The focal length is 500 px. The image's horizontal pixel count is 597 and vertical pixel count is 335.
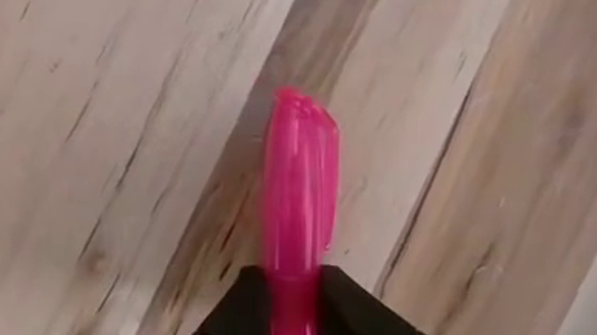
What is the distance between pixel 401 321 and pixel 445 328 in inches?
1.57

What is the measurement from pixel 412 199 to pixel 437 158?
1.1 centimetres

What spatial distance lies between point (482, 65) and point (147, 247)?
0.083 meters

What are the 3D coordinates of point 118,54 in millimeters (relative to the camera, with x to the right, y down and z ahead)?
(-38, -24, 104)

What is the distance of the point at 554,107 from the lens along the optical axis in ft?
0.387

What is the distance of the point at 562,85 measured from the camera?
11.8cm

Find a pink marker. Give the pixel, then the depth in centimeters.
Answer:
[295, 187], 9.9 centimeters

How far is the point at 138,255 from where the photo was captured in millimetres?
103

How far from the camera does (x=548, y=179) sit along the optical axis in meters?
0.118

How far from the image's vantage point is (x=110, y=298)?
102 millimetres

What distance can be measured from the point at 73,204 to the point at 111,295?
2.1cm

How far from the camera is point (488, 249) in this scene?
0.378 ft

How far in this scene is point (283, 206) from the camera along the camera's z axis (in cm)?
9.9

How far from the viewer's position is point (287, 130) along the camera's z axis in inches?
3.95

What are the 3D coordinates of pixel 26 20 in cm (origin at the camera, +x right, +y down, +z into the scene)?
(-5.7, -3.1, 10.1)
